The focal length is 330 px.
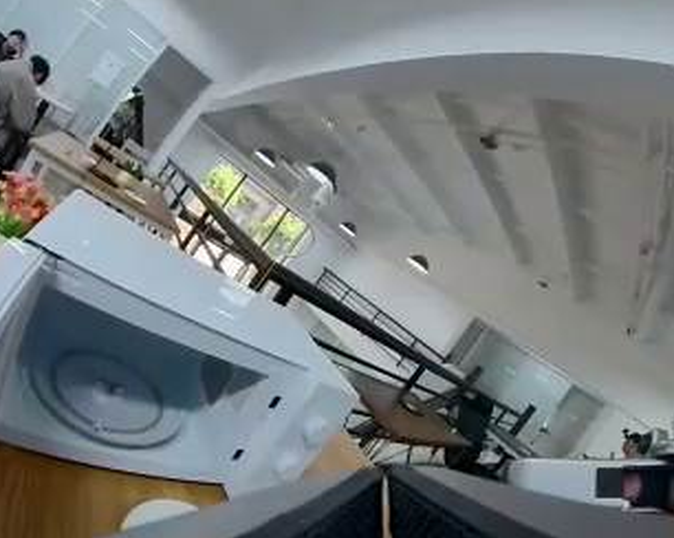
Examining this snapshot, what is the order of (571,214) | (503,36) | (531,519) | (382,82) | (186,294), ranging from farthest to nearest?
1. (571,214)
2. (382,82)
3. (503,36)
4. (186,294)
5. (531,519)

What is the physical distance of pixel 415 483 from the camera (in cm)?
8.4

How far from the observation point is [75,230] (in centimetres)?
31.6

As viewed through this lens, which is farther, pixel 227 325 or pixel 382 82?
pixel 382 82

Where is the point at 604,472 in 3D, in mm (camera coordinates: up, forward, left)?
(-118, 137, -155)

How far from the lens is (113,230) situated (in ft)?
1.312

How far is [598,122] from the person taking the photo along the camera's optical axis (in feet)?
7.258

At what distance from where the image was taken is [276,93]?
10.304 feet

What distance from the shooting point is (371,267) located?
6.166 m

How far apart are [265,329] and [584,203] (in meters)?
3.918

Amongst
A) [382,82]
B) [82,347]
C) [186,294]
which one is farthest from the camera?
[382,82]

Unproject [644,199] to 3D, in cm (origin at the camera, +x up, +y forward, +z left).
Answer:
(72.2, 233.7, -281.4)

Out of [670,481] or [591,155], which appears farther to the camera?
[591,155]

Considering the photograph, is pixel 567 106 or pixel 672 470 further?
pixel 567 106

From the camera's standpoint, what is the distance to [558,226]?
374.0 cm

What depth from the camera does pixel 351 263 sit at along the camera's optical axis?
20.175 ft

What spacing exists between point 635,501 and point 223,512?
0.715 ft

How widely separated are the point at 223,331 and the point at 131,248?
16.6 centimetres

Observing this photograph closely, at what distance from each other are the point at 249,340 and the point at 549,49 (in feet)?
4.211

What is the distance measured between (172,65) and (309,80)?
3.270 meters

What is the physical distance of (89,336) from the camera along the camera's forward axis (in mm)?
471

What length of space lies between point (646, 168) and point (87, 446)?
3569mm

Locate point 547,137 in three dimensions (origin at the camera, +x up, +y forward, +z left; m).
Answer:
(1.338, 2.804, -2.018)
